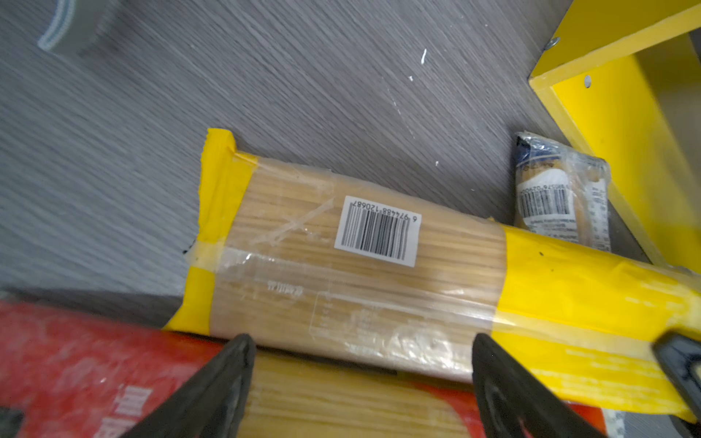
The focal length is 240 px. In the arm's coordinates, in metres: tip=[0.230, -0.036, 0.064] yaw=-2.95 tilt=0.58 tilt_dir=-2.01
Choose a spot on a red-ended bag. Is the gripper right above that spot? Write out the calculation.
Red-ended bag: pixel (75, 359)
Where the gripper would land: (343, 330)
Offset right in the image ≈ -0.098 m
Offset up in the image ≈ 0.000 m
Image right, in the arm's axes = (cos(yaw), sin(yaw)) = (cos(-2.95), sin(-2.95)) = (-0.982, -0.190)
Image up, in the arm's axes = (-sin(yaw), cos(yaw)) = (0.190, -0.982)
Move = offset right × image right + offset up × image up = -0.098 × (-0.982, -0.190) + 0.000 × (0.190, -0.982) = (0.096, 0.019) m
Goal = tip + move = (0.230, -0.036) + (0.096, 0.019) = (0.326, -0.017) m
Length of the move = √(0.096² + 0.019²) = 0.098 m
Lined up (within 0.02 m)? 0.098 ≥ 0.02, so no
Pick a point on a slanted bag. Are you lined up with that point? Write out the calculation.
Slanted bag: pixel (359, 257)
Where the gripper would land: (343, 330)
Offset right in the image ≈ 0.008 m
Offset up in the image ≈ 0.030 m
Image right, in the arm's axes = (cos(yaw), sin(yaw)) = (cos(-2.95), sin(-2.95)) = (-0.982, -0.190)
Image up, in the arm's axes = (-sin(yaw), cos(yaw)) = (0.190, -0.982)
Move = offset right × image right + offset up × image up = 0.008 × (-0.982, -0.190) + 0.030 × (0.190, -0.982) = (-0.002, -0.031) m
Goal = tip + move = (0.230, -0.036) + (-0.002, -0.031) = (0.228, -0.067) m
Length of the move = √((-0.002)² + (-0.031)²) = 0.031 m
Lined up (within 0.02 m)? 0.031 ≥ 0.02, so no
